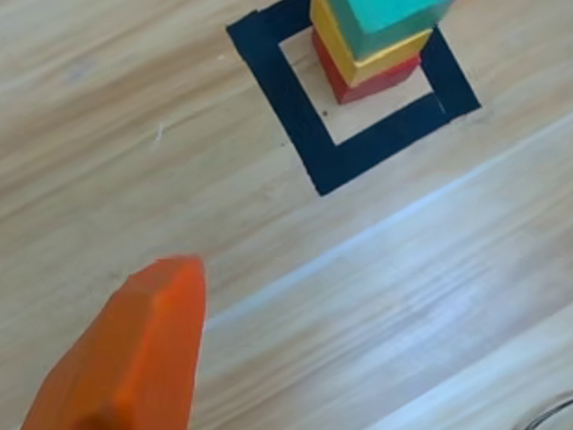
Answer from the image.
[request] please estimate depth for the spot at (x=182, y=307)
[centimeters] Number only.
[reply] 12.7
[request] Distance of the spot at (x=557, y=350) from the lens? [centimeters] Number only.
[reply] 38.1
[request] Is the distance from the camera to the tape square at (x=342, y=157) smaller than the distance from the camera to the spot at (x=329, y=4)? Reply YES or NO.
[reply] NO
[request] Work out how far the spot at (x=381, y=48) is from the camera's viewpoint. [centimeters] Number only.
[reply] 30.4
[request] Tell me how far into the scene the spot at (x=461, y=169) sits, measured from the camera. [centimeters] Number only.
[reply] 38.8
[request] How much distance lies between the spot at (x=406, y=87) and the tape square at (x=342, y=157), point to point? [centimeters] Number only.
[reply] 5.2
